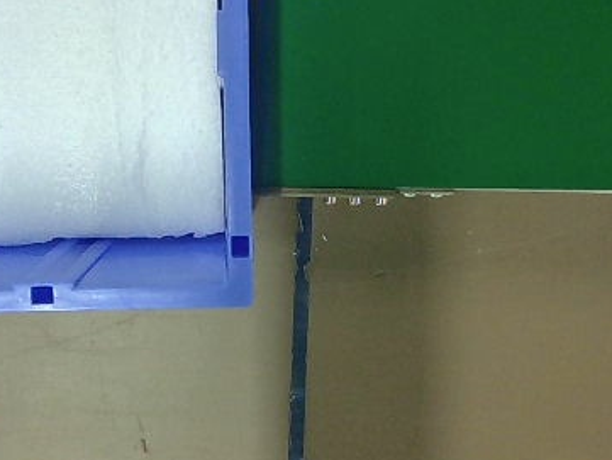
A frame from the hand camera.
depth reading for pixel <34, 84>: 450 mm
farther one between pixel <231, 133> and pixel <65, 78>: pixel <65, 78>
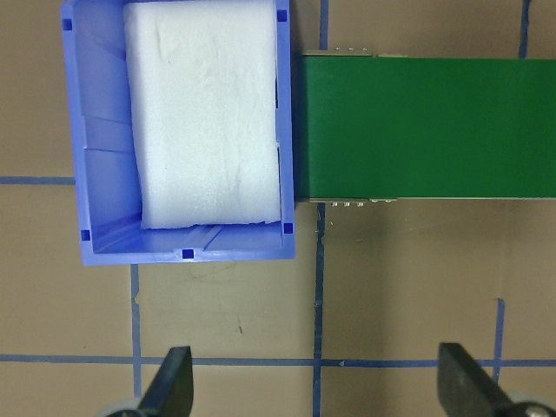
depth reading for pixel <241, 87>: 462 mm
